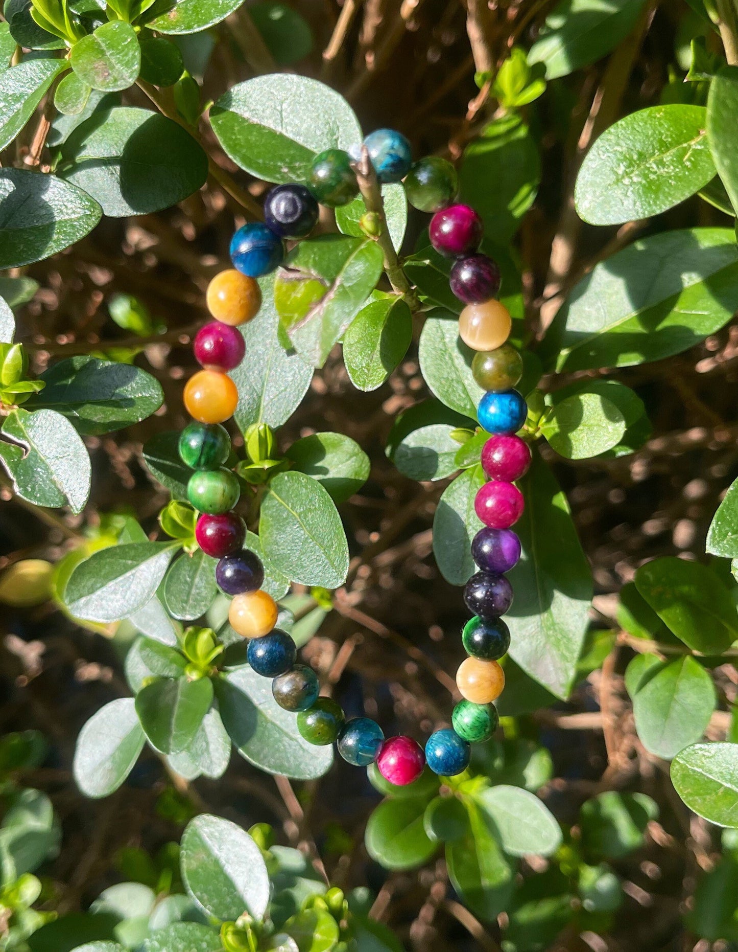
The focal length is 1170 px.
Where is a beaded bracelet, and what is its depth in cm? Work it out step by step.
Pixel: (488, 501)
Edges: (345, 153), (393, 782)
Size in the image = sqrt((393 - 345)^2 + (782 - 153)^2) = 631 px
Actual size: about 7.5 cm
Depth = focal length * actual size / size in the image = 1170 * 7.5 / 631 = 13.9 cm
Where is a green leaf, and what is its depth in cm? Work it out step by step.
Pixel: (108, 748)
Edges: (88, 796), (128, 698)
Size in the image = sqrt((128 - 88)^2 + (796 - 698)^2) = 106 px
Actual size: about 1.5 cm
Depth = focal length * actual size / size in the image = 1170 * 1.5 / 106 = 16.6 cm
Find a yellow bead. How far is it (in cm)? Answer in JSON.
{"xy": [233, 297], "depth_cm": 13.3}
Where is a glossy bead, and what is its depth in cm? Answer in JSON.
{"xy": [333, 178], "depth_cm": 12.2}
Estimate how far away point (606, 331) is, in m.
0.149
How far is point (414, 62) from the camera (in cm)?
19.3
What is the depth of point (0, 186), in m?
0.139
